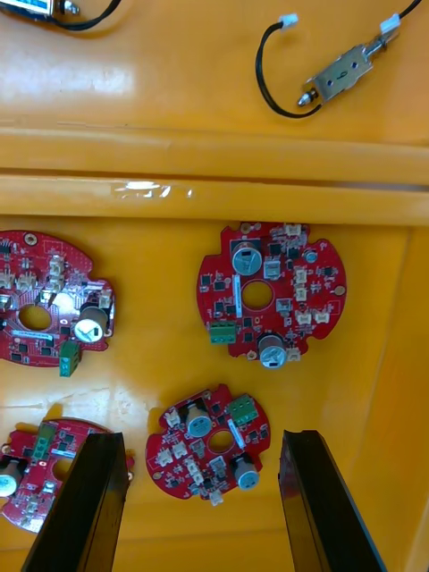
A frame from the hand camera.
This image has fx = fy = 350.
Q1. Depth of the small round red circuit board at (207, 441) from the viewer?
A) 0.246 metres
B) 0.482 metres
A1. A) 0.246 metres

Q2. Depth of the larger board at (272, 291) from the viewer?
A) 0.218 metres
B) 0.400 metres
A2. A) 0.218 metres

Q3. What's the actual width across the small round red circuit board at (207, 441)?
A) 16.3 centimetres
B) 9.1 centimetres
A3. B) 9.1 centimetres

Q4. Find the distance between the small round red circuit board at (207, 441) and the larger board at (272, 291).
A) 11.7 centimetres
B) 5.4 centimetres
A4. A) 11.7 centimetres

